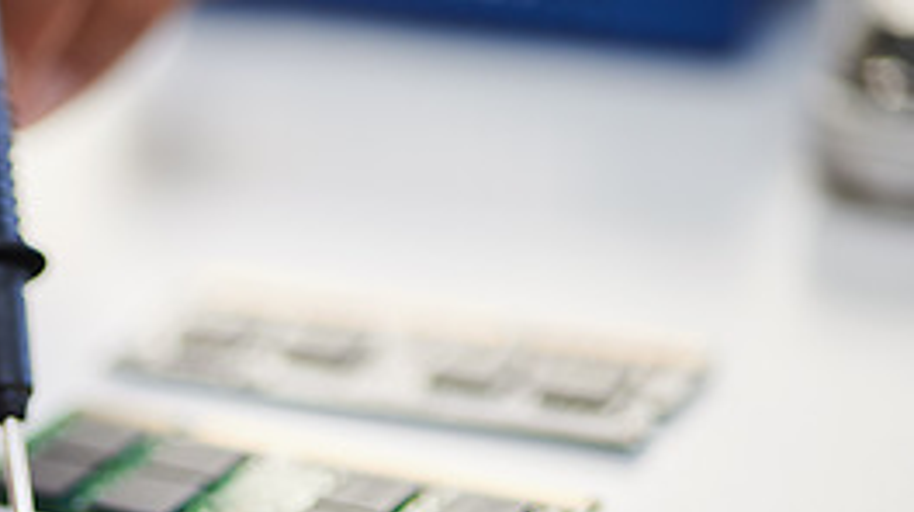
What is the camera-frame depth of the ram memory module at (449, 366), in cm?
49.8
